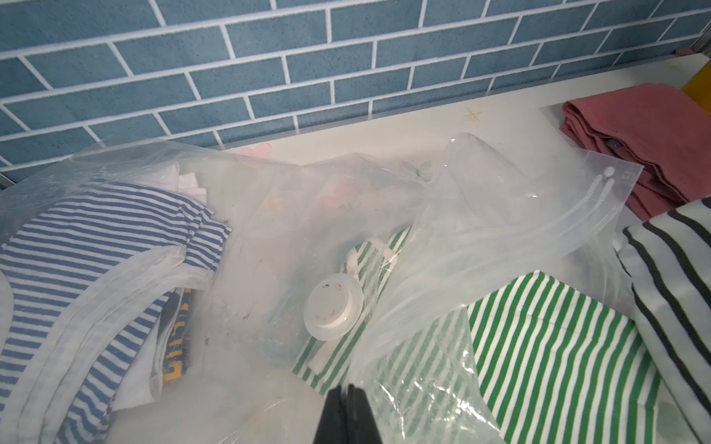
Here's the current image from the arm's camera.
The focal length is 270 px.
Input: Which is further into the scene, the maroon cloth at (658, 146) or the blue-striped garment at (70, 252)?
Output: the maroon cloth
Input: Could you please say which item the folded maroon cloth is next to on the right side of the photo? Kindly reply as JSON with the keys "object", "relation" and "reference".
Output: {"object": "maroon cloth", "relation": "next to", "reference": "black-and-white striped fabric"}
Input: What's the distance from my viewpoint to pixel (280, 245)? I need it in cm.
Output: 30.4 cm
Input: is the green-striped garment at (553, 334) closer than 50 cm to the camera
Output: yep
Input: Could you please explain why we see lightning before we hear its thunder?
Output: Light travels through air much faster than sound does.
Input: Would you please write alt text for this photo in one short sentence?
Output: A clear plastic bag with a round white valve lies among striped fabrics in front of a blue brick-patterned wall.
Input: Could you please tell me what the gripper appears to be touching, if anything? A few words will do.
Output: The clear plastic bag
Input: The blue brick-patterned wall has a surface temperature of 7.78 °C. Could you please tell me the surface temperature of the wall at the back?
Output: The wall's surface temperature is 7.78 °C.
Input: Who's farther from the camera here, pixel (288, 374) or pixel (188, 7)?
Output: pixel (188, 7)
